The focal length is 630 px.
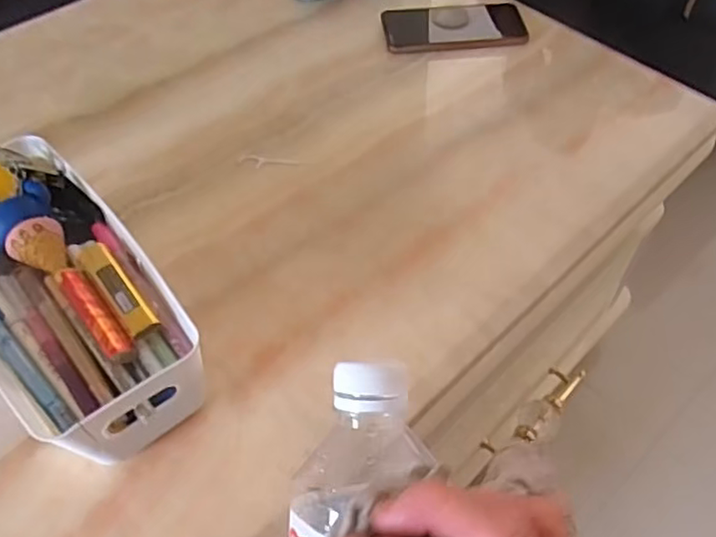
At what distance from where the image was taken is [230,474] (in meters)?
0.424

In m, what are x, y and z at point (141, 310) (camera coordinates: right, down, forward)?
(-0.140, 0.027, 0.424)

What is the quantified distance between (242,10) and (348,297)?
44.1cm

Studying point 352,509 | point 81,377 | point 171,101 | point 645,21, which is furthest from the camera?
point 645,21

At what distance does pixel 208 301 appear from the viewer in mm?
508

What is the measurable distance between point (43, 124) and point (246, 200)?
9.24 inches

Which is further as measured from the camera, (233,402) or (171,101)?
(171,101)

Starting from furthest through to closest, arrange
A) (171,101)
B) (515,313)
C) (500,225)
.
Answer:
1. (171,101)
2. (500,225)
3. (515,313)

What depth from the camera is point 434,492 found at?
0.210m

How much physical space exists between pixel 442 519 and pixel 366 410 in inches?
2.54

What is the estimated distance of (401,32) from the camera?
0.724 m

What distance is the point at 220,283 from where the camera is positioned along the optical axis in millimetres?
521

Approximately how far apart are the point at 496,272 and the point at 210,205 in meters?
0.261

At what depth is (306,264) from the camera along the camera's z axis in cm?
52.8

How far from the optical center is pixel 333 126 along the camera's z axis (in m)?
0.630

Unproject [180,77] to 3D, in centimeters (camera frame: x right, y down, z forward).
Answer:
(-18.7, -20.4, 69.6)

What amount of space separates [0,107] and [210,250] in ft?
1.022

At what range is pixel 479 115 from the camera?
2.065 feet

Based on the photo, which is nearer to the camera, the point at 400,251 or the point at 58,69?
the point at 400,251

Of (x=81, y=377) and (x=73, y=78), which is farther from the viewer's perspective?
(x=73, y=78)

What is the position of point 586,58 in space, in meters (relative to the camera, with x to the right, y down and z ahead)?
(0.257, -0.237, 0.687)

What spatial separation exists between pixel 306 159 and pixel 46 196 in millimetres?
223

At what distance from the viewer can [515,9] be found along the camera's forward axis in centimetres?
74.5
